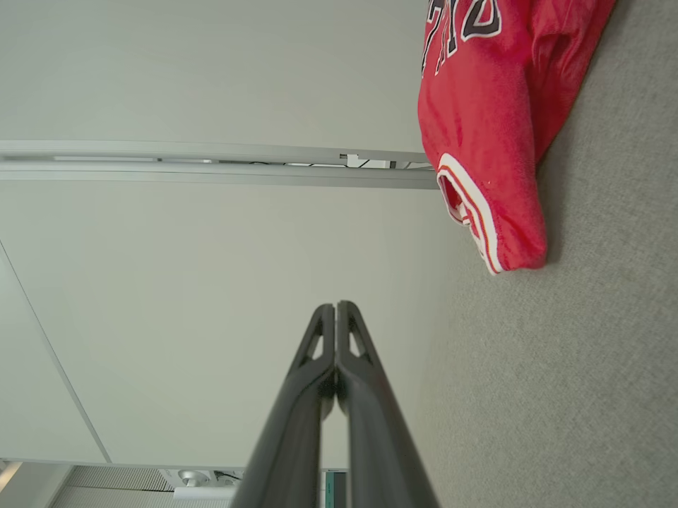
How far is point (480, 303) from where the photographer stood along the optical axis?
311mm

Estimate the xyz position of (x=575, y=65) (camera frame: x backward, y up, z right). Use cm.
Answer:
(-19.0, 10.0, 12.5)

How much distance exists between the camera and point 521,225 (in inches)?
8.40

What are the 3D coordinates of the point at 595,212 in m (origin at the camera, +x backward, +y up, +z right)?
(-0.182, 0.021, 0.133)

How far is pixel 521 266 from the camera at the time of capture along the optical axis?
0.21 m

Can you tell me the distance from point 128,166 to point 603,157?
680mm

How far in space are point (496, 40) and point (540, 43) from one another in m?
0.03

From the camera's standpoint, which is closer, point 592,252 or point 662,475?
point 662,475

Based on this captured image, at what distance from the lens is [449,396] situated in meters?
0.38

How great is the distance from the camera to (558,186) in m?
0.21

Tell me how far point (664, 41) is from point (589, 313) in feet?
0.41

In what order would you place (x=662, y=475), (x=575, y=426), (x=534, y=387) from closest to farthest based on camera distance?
(x=662, y=475), (x=575, y=426), (x=534, y=387)

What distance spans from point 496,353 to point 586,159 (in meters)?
0.15

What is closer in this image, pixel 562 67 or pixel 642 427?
pixel 642 427

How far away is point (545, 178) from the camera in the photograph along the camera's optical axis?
8.91 inches

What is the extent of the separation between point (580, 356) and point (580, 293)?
3.4 cm

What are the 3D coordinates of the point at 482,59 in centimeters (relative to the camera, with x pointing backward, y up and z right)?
(-21.3, 11.4, 8.4)

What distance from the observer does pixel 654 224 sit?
14.9 centimetres

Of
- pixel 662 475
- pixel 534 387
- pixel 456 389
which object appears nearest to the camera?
pixel 662 475

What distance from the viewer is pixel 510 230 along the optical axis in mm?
217

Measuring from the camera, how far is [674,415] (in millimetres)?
130

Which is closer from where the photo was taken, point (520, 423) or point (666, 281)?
point (666, 281)

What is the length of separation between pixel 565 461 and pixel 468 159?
0.621 feet
